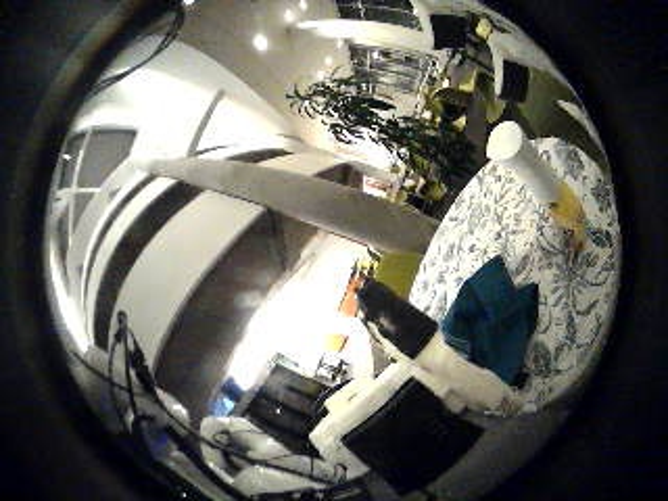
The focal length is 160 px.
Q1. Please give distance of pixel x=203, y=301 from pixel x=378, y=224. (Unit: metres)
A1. 2.16

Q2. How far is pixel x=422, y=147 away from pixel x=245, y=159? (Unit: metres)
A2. 4.25

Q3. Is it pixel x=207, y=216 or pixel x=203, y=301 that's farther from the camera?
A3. pixel x=207, y=216

